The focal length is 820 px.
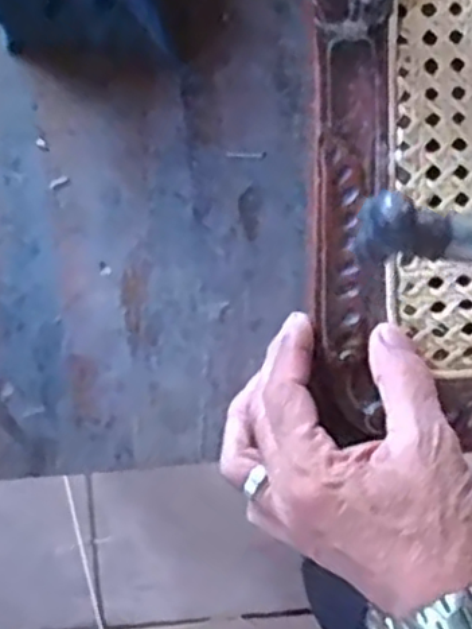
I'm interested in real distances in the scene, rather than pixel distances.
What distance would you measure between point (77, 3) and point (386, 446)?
274 mm

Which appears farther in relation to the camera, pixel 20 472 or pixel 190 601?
pixel 190 601

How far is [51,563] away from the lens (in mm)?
1072

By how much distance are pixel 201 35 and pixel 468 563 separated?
297mm

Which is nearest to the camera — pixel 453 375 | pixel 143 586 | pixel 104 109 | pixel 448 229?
pixel 448 229

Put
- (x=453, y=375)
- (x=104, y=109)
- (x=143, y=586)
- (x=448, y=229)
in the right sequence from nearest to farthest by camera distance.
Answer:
(x=448, y=229) → (x=453, y=375) → (x=104, y=109) → (x=143, y=586)

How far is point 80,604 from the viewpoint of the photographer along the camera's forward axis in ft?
3.50

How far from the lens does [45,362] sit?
42.7cm

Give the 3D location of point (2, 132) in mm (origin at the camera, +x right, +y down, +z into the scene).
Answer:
(-127, -98, 440)

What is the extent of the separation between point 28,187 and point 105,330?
0.09 metres

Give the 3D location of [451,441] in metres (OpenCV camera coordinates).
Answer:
(0.091, 0.053, 0.353)

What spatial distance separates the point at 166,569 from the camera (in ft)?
3.53

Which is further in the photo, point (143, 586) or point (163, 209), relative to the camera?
point (143, 586)

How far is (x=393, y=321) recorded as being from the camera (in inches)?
15.74

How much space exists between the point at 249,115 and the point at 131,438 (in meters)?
0.18

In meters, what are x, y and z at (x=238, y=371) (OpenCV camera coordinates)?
(0.001, 0.029, 0.433)

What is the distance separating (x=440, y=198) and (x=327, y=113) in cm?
6.9

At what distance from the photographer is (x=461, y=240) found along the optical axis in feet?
1.03

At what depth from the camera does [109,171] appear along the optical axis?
1.441 ft

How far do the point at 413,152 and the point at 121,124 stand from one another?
0.510 ft

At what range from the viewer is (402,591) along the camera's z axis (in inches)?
13.43

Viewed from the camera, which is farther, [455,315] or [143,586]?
[143,586]

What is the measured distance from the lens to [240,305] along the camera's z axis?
0.43 m
